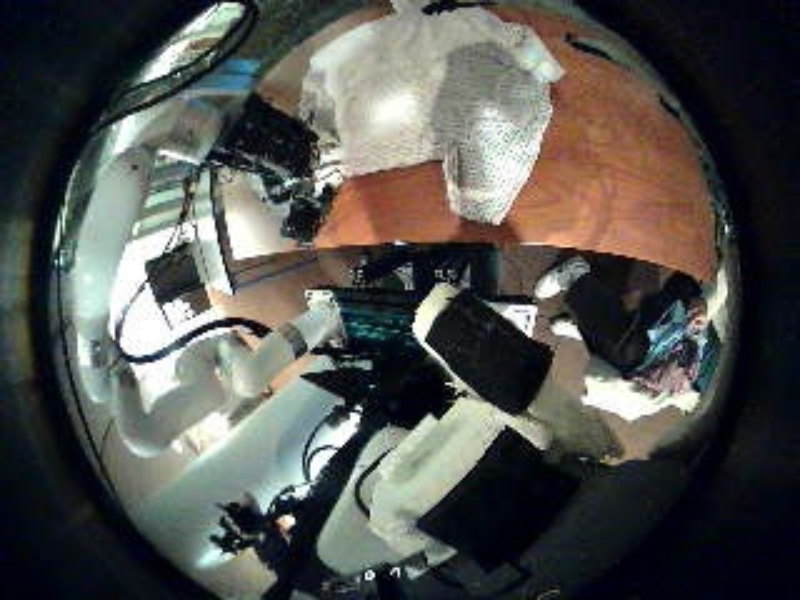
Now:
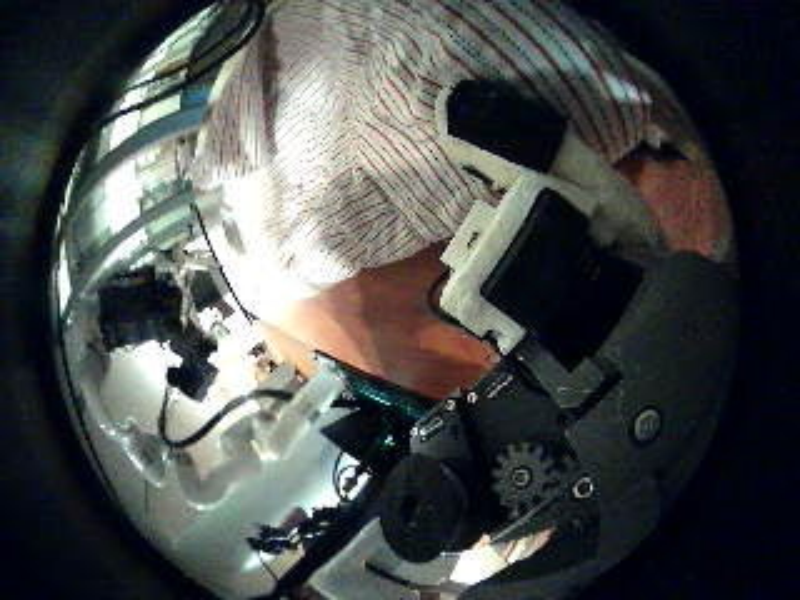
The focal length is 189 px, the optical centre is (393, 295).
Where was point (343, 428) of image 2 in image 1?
[327, 377]
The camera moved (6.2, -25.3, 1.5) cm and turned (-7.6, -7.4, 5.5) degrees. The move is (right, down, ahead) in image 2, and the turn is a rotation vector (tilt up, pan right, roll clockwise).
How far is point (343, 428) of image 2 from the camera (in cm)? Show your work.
Same point in image 1: (327, 377)
Lens distortion: too large to triangulate
Depth: about 51.6 cm
